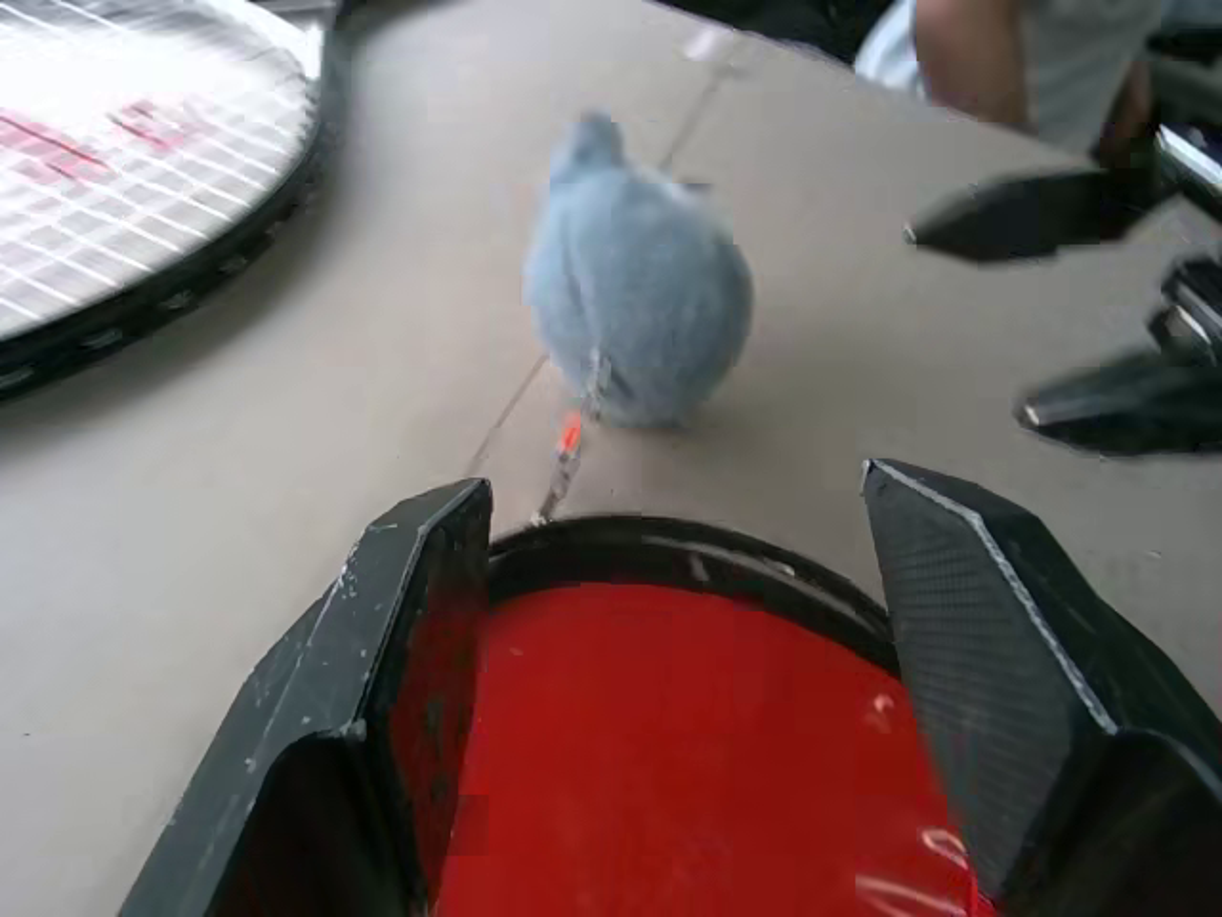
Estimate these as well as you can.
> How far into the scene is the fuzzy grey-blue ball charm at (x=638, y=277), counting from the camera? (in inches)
The depth is 9.1 in.
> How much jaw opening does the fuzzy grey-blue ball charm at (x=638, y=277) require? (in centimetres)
roughly 8.0 cm
